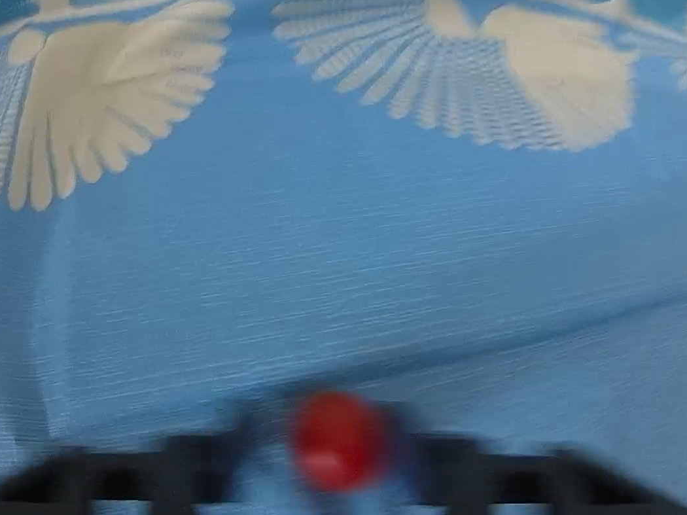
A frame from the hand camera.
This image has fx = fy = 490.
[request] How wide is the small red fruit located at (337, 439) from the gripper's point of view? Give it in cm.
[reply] 3.0
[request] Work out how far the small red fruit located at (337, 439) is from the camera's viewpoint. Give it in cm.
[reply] 13.1
